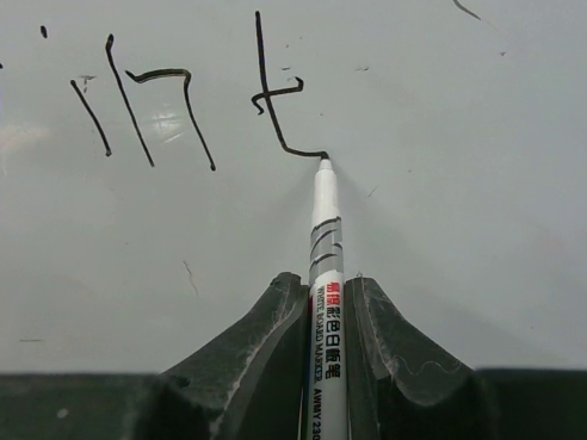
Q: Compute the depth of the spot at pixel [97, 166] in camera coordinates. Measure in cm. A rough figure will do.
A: About 21 cm from the camera.
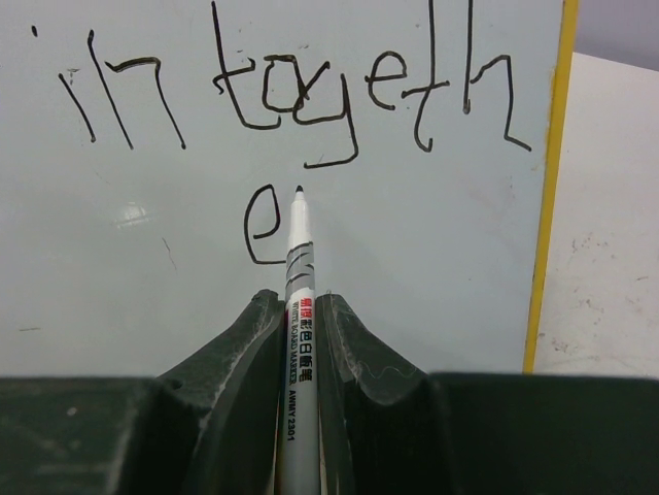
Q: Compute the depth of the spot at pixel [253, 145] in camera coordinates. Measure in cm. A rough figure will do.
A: About 20 cm from the camera.
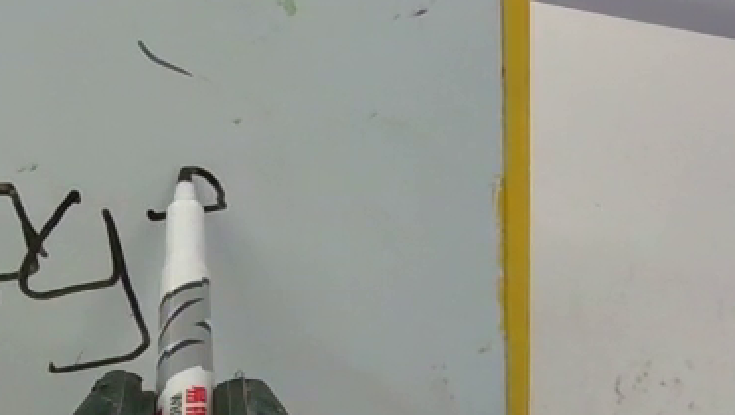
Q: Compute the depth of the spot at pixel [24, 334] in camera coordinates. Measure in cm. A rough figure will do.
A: About 19 cm from the camera.
